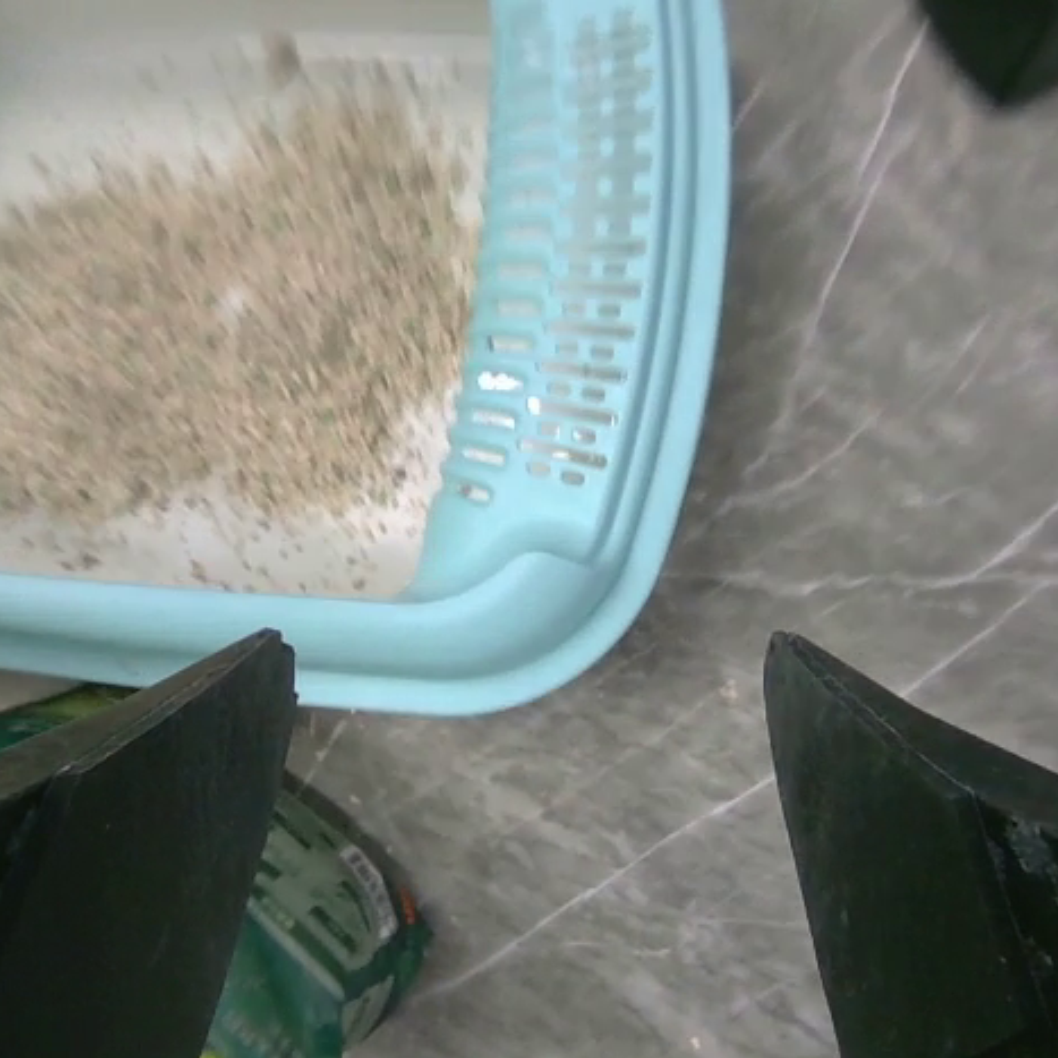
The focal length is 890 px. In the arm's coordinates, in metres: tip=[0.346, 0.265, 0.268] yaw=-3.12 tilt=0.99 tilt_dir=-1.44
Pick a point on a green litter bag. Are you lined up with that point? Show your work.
Green litter bag: at (331, 934)
Spot straight below the gripper: (627, 640)
Error right in the image: about -0.109 m
Error up in the image: about -0.107 m
Image right, in the arm's axes = (cos(yaw), sin(yaw)) = (cos(-3.12), sin(-3.12)) = (-1.000, -0.022)
Image up, in the arm's axes = (-sin(yaw), cos(yaw)) = (0.022, -1.000)
Move = error right * image right + error up * image up = -0.109 * (-1.000, -0.022) + (-0.107) * (0.022, -1.000) = (0.107, 0.109) m
Goal = tip + move = (0.346, 0.265) + (0.107, 0.109) = (0.453, 0.374) m
Length of the move = sqrt(0.107^2 + 0.109^2) = 0.153 m
Lined up (within 0.02 m)? 0.153 >= 0.02, so no
